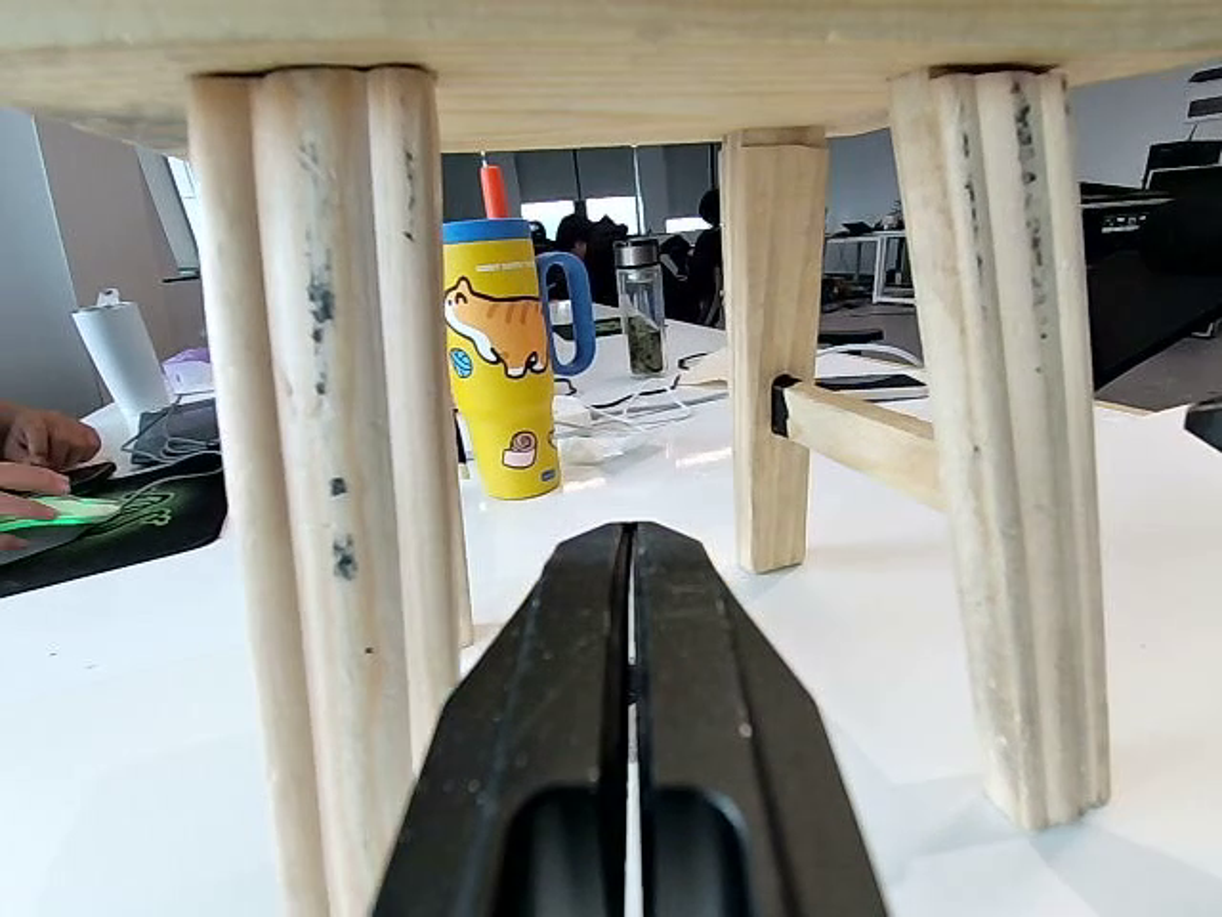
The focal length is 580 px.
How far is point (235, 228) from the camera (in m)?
0.09
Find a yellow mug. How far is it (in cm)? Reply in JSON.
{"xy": [501, 363], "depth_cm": 42.9}
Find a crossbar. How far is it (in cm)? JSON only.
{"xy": [871, 444], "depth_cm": 20.0}
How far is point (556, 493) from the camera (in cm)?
47.7
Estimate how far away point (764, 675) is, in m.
0.07
